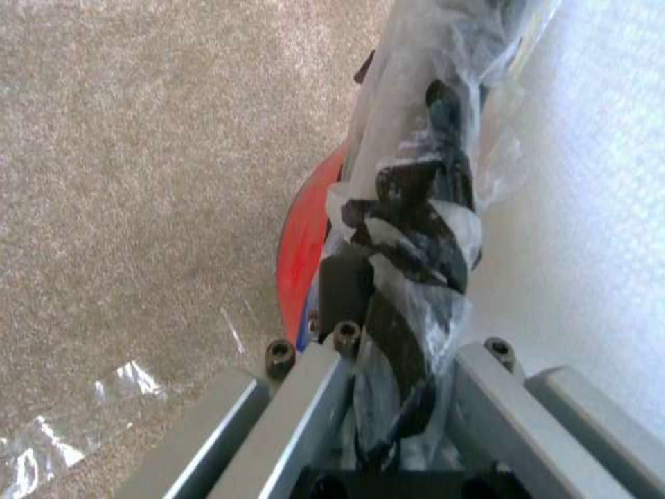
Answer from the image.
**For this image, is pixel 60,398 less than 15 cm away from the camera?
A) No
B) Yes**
A

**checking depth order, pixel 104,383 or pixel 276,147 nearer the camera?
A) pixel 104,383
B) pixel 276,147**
A

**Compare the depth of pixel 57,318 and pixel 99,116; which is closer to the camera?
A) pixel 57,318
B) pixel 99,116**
A

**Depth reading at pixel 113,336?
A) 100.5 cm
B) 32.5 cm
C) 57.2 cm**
B

